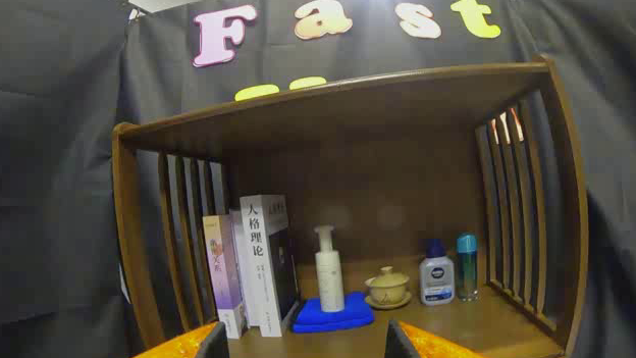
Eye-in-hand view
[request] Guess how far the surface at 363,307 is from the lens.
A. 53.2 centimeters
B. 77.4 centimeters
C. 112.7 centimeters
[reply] A. 53.2 centimeters
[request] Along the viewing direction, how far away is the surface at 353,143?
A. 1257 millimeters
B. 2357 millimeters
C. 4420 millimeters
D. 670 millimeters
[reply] D. 670 millimeters
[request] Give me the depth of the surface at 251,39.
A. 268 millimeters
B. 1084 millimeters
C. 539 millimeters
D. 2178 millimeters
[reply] B. 1084 millimeters
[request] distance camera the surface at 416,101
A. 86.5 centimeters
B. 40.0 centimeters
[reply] B. 40.0 centimeters
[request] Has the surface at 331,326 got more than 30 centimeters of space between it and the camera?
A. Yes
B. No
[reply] A. Yes
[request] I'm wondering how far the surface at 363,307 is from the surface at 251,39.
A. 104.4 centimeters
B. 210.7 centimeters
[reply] A. 104.4 centimeters
